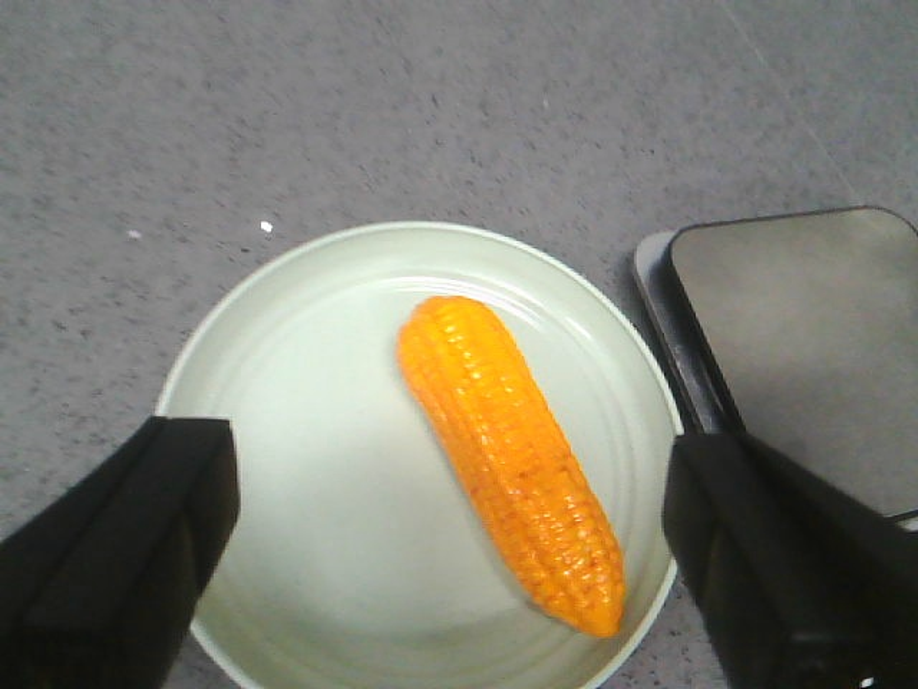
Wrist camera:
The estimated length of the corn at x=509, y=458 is 5.3 in.
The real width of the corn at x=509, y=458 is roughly 1.7 in.
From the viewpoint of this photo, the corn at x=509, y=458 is 9.8 in away.
